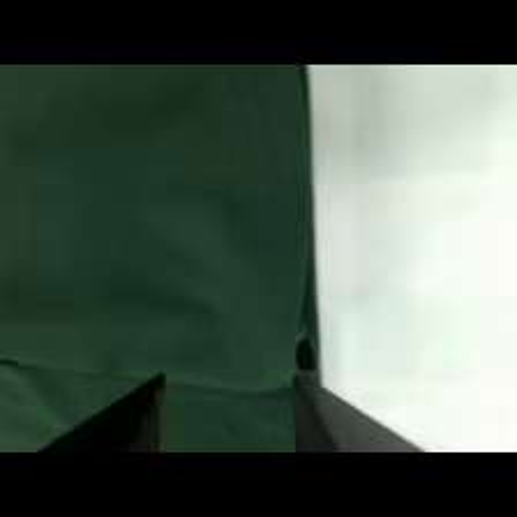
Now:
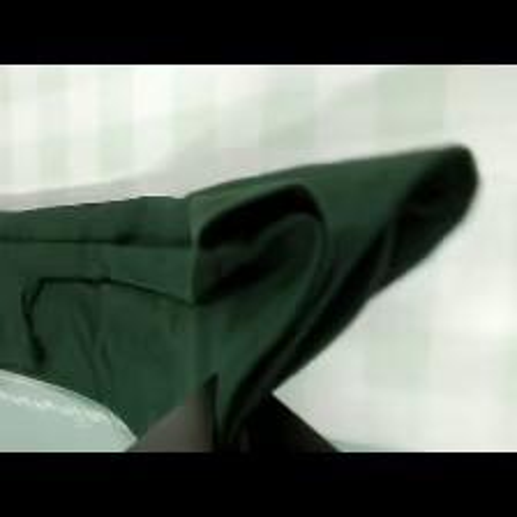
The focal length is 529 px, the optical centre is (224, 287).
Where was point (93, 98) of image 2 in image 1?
out of view
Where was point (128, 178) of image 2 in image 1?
out of view
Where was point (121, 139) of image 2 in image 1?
out of view
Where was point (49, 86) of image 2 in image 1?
out of view
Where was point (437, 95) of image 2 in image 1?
out of view
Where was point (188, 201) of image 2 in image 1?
out of view
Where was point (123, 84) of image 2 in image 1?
out of view
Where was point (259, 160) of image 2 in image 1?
out of view
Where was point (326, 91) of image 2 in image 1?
out of view
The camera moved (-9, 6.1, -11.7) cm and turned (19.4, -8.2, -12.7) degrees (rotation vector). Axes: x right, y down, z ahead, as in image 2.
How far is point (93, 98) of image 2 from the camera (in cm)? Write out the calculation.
In image 1: out of view, so can't triangulate
Depth ≈ 43.1 cm
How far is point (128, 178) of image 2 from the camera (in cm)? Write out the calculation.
In image 1: out of view, so can't triangulate
Depth ≈ 42.6 cm
